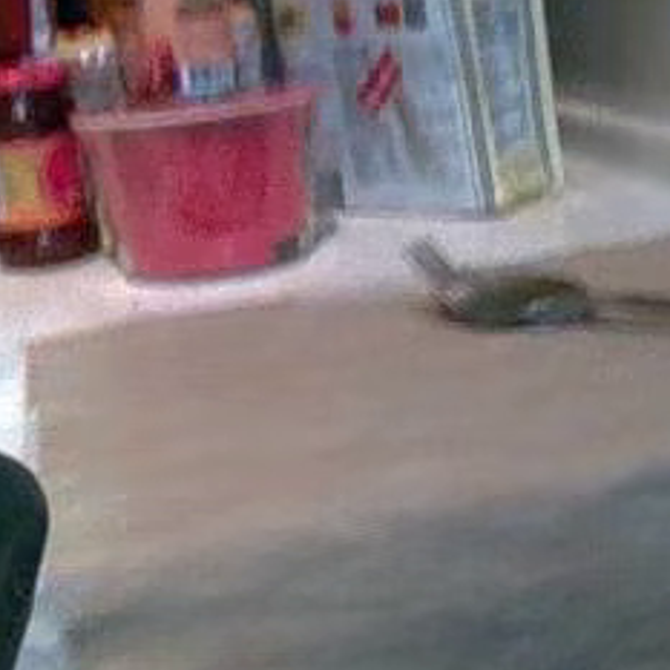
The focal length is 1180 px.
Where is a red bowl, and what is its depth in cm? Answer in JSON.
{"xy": [205, 179], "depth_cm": 55.9}
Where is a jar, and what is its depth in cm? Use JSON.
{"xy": [33, 162], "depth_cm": 63.2}
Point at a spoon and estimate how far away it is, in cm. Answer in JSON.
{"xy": [659, 311], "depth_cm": 44.4}
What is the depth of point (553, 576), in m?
0.334
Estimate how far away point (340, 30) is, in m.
0.640
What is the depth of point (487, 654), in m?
0.338
